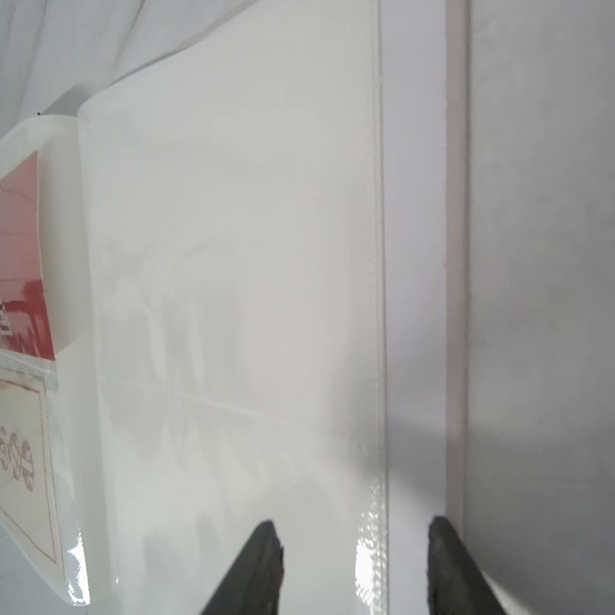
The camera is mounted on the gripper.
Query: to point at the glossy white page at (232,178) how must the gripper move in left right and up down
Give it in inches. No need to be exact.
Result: left 2 inches, up 3 inches
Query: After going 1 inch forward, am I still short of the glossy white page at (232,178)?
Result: yes
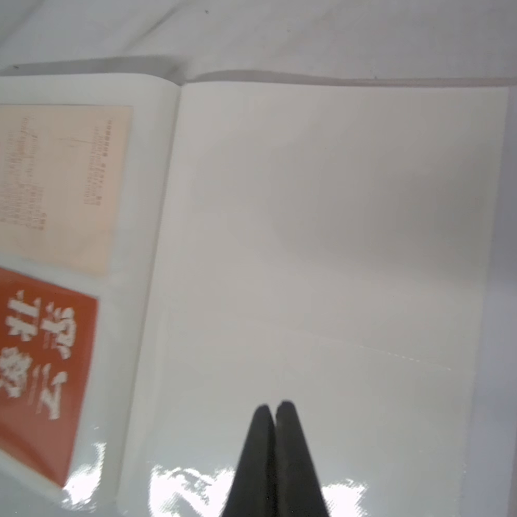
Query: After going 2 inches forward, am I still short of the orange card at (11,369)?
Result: yes
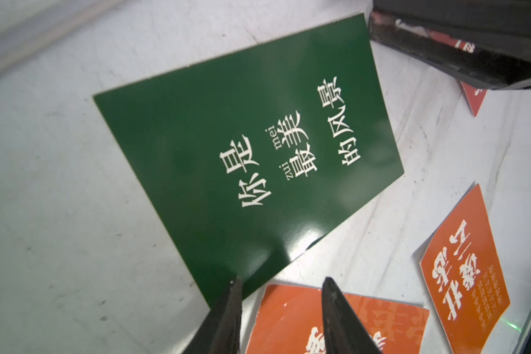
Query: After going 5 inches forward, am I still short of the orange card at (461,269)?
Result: no
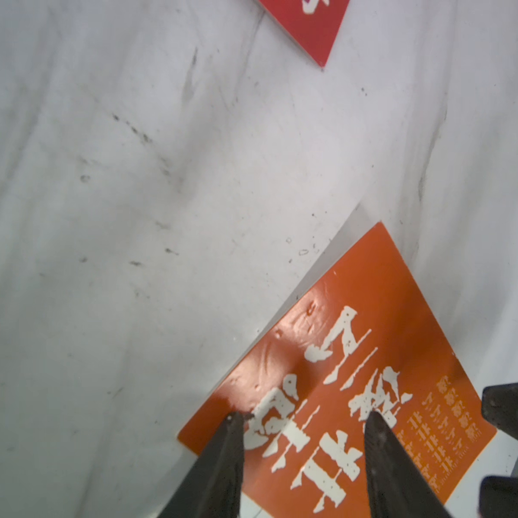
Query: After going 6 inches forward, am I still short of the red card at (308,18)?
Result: no
